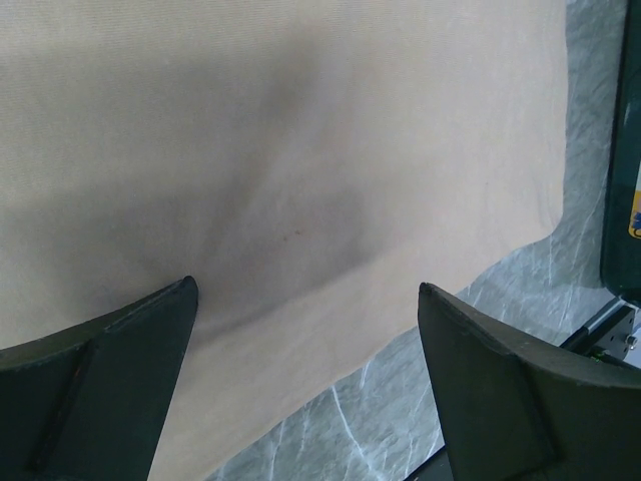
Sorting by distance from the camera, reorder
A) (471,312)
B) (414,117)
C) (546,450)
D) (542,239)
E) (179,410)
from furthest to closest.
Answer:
(542,239)
(414,117)
(179,410)
(471,312)
(546,450)

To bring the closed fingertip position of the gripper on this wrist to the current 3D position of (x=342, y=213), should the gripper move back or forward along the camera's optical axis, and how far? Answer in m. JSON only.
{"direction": "forward", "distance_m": 0.033}

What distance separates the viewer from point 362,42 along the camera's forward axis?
16.4 cm

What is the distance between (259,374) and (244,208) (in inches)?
3.11

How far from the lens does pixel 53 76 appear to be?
11.3cm

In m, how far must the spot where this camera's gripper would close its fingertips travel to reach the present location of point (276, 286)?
0.028

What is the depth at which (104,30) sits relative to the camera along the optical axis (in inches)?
4.59

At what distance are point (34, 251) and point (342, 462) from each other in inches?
7.81

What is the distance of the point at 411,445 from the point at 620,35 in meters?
0.321

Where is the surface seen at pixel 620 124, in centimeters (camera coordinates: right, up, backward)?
(23.0, 9.0, -29.6)

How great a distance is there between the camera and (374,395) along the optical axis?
23.1cm

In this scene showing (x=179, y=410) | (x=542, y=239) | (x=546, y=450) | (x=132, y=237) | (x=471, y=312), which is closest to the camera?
(x=546, y=450)

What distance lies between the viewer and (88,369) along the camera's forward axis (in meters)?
0.083

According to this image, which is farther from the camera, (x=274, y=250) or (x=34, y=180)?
(x=274, y=250)

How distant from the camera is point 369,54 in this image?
0.168m

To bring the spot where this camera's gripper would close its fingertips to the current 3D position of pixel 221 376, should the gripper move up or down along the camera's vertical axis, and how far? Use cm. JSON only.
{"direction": "down", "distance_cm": 4.1}

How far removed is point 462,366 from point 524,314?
0.239 metres

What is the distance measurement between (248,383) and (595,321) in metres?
0.372

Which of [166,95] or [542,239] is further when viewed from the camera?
[542,239]

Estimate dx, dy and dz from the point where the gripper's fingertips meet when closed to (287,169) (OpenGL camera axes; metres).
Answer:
(-0.007, 0.048, -0.013)

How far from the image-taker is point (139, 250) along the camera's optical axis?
13.9cm

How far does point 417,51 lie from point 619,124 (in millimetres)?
218

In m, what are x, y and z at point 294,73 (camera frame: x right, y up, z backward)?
(-0.009, 0.066, -0.152)

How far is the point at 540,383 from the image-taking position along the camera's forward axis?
66 mm

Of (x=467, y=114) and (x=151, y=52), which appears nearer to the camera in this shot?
(x=151, y=52)

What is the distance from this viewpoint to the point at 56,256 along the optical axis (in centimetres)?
12.5

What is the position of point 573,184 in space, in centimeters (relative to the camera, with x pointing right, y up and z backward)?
(19.2, 4.4, -29.3)
